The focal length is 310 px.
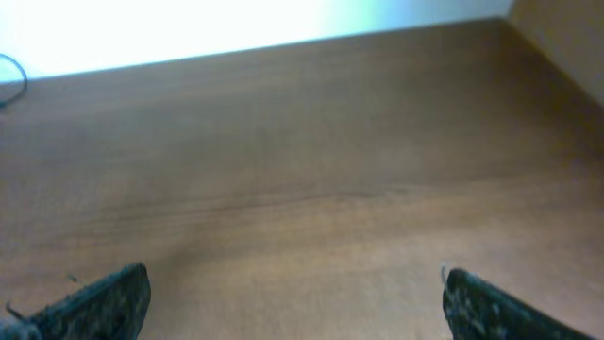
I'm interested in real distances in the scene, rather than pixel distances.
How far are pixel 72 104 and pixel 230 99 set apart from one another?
12.69 inches

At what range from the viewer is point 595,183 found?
418 millimetres

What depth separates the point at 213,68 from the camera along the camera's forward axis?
2.103 feet

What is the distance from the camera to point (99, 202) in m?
0.452

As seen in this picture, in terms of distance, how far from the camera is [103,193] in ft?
1.519

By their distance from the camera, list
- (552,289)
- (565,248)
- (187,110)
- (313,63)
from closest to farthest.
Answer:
(552,289)
(565,248)
(187,110)
(313,63)

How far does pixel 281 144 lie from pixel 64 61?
0.529 meters

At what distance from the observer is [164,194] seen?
45.4cm

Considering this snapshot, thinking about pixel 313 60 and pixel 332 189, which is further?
pixel 313 60

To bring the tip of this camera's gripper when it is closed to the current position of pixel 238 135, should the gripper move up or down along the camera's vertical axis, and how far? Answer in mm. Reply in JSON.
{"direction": "up", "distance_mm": 92}

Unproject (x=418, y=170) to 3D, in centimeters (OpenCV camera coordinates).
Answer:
(17.6, 0.1, 45.1)

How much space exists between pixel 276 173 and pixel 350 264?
0.568 ft

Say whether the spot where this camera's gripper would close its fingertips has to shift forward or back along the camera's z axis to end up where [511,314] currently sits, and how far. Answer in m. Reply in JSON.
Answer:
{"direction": "back", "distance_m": 0.029}

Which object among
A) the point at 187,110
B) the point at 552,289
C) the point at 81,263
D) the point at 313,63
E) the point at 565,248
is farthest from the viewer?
the point at 313,63

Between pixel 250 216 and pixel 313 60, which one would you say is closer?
pixel 250 216

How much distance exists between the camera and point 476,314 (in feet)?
0.256

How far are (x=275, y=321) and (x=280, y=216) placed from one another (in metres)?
0.132

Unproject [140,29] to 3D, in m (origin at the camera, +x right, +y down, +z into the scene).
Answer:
(-0.323, -0.283, 0.617)

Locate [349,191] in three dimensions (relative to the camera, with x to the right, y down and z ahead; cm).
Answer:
(7.2, 3.1, 43.7)

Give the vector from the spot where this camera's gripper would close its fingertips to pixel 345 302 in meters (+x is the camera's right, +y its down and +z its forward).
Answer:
(0.053, 0.117, 0.254)

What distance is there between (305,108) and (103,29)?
44.1 centimetres

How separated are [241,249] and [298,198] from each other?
0.105 m

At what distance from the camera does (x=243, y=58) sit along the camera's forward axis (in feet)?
2.152

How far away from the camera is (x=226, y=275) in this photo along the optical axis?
1.233 feet

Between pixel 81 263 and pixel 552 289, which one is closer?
pixel 552 289

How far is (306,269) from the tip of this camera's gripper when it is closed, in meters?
0.292

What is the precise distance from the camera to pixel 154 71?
2.134 feet
